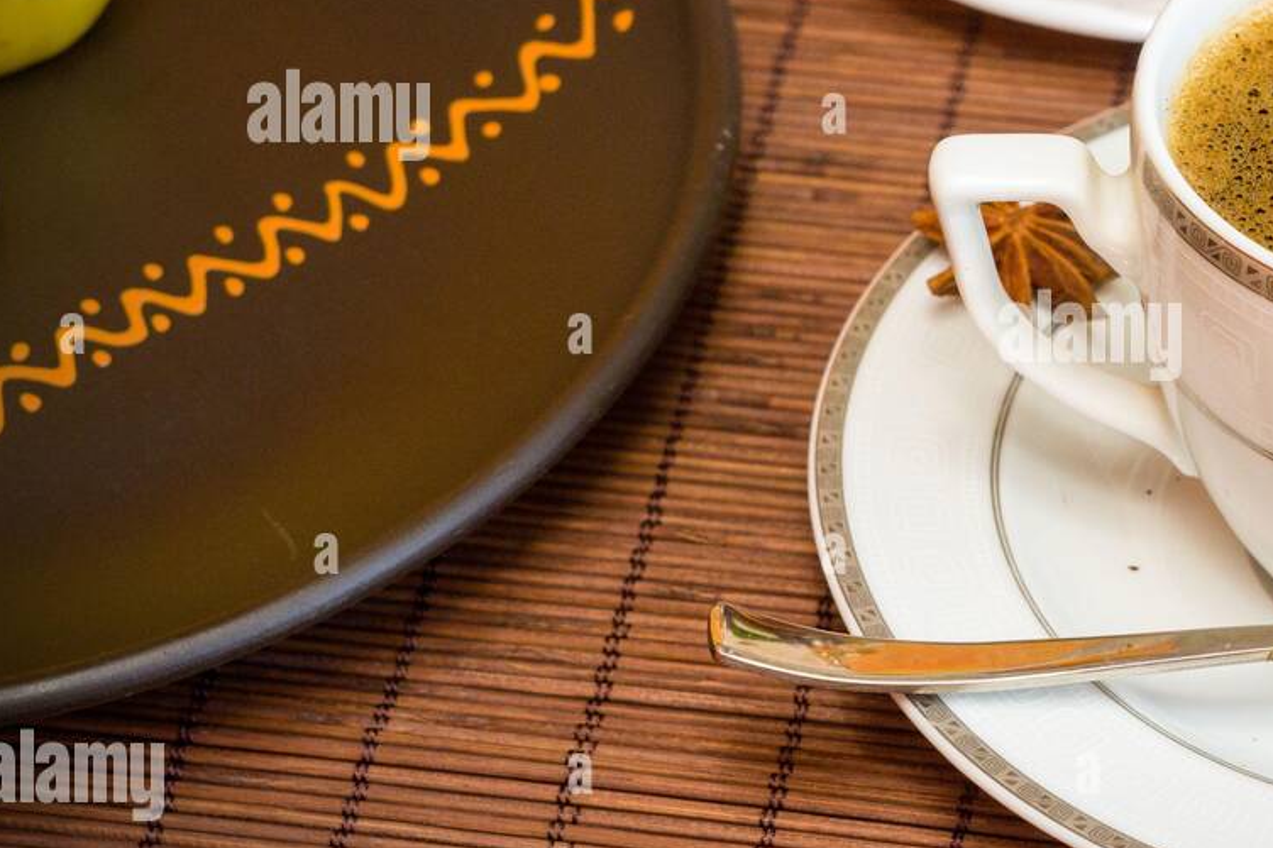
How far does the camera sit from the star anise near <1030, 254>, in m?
0.409
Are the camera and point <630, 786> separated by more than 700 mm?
Nope.
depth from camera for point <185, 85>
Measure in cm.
43.4
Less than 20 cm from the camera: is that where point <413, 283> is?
Nope.
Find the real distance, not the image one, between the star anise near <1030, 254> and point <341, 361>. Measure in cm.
8.6
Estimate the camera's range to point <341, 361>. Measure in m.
0.393
